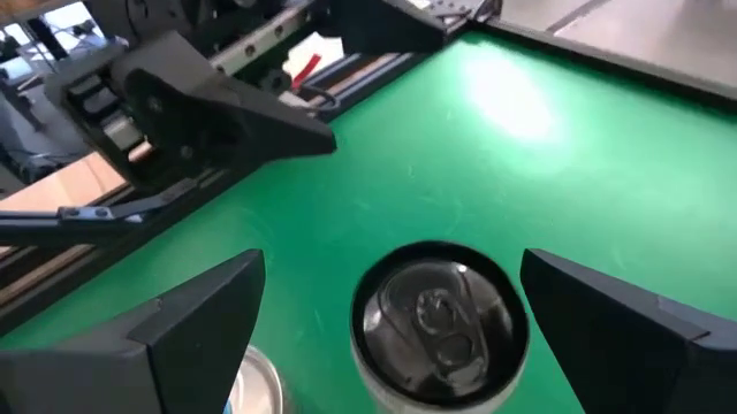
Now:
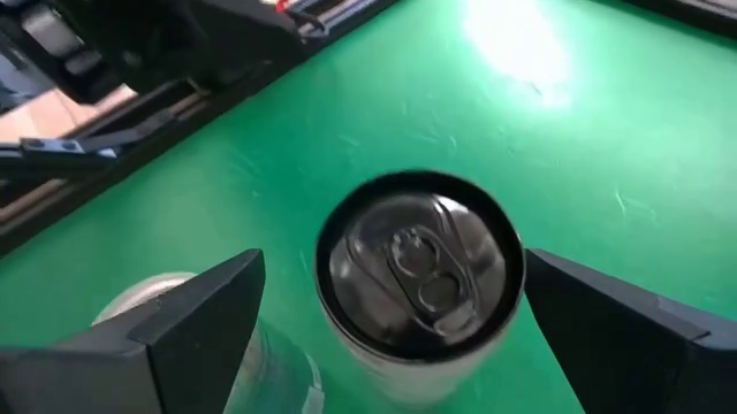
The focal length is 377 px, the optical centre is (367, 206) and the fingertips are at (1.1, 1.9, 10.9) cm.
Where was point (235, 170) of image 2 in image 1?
[252, 233]
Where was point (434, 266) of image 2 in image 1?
[451, 326]
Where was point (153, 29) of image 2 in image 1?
[204, 128]
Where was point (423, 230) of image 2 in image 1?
[443, 294]
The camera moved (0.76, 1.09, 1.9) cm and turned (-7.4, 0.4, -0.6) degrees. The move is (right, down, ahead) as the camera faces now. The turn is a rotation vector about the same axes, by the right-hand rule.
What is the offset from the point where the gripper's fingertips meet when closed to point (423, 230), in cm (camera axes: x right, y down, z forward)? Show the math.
In image 1: (443, 294)
Lens distortion: small
With the camera's turn undone = (443, 294) rotated by (7.4, -0.4, 0.6) degrees = (438, 245)
Disparity in x = 438 - 423 = 15 px
Pixels from centre = 438 - 367 = 71 px
Depth = (focal length * move right - pixels from centre * move ahead) / disparity = (377 * 0.76 - 71 * 1.9) / 15 = (286.52 - 134.9) / 15 = 151.62 / 15 = 10.1 cm
Right of the camera = (x - centre x) * depth / focal length = (423 - 367) * 10.1 / 377 = 1.5 cm
Down from the camera = (y - centre y) * depth / focal length = (230 - 206) * 10.1 / 377 = 0.6 cm
From the fingertips = (right, down, depth) - fingertips = (1.5, 0.6, 10.1) - (1.1, 1.9, 10.9) = (0.4, -1.3, -0.8) cm
Is that point where the fingertips would close? maybe
